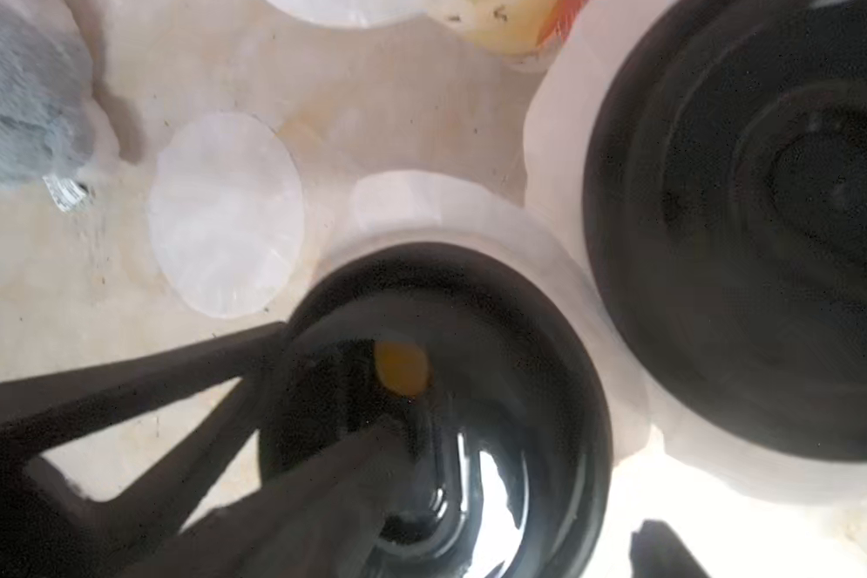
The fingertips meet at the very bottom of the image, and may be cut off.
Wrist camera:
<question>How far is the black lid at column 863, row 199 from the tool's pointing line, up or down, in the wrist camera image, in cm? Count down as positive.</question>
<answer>-5.0</answer>
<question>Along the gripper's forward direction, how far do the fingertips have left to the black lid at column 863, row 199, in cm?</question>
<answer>3.0</answer>
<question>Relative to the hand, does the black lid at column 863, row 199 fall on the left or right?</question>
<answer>right</answer>
